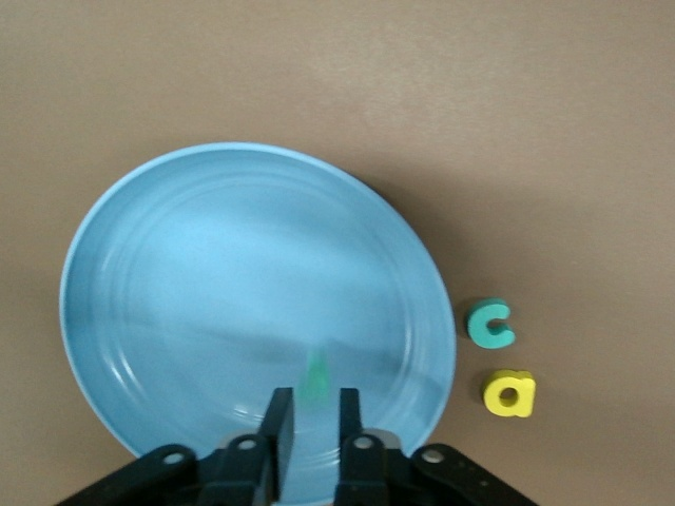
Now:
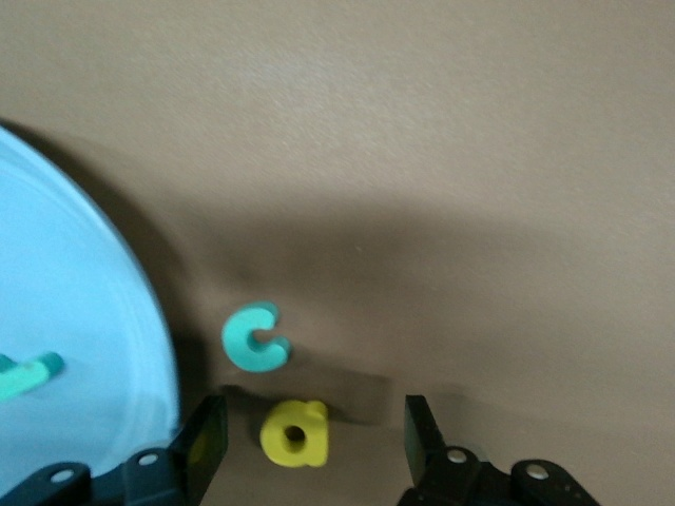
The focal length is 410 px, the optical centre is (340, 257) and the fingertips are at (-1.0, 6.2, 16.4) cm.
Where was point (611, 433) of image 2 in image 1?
out of view
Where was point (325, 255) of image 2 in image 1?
[549, 266]
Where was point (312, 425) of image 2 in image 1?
[523, 387]
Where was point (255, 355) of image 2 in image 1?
[493, 337]
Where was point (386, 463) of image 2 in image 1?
[579, 419]
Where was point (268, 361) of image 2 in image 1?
[499, 341]
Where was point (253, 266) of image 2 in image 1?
[494, 271]
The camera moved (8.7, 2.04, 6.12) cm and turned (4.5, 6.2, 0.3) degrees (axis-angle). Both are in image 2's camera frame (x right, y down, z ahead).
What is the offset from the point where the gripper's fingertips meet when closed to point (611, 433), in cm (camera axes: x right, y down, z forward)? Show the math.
Same point in image 1: out of view, so can't triangulate
Depth by eye ≈ 16.4 cm
Right of the camera ≈ 11.0 cm
Down from the camera ≈ 7.1 cm
From the fingertips = (right, down, depth) − fingertips = (11.0, 7.1, 16.4) − (-1.0, 6.2, 16.4) = (12.0, 0.9, 0.0) cm
Is that point where the fingertips would close? no
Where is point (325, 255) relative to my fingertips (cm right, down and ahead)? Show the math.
Same point in image 1: (549, 266)
Lens distortion: small
Without the rotation = (549, 266) rotated by (-4.5, -6.2, -0.3) degrees = (497, 296)
Shift in x = 497 − 325 = 172 px
Pixels from centre = 497 − 340 = 157 px
Depth = (focal length × move right − pixels from centre × move ahead) ÷ shift = (410 × 8.7 − 157 × 6.12) ÷ 172 = (3567 − 960.84) ÷ 172 = 2606.16 ÷ 172 = 15.2 cm
Right of the camera = (x − centre x) × depth ÷ focal length = (325 − 340) × 15.2 ÷ 410 = -0.6 cm
Down from the camera = (y − centre y) × depth ÷ focal length = (255 − 257) × 15.2 ÷ 410 = -0.1 cm
From the fingertips = (right, down, depth) − fingertips = (-0.6, -0.1, 15.2) − (-1.0, 6.2, 16.4) = (0.4, -6.3, -1.2) cm
Is that point where the fingertips would close? no
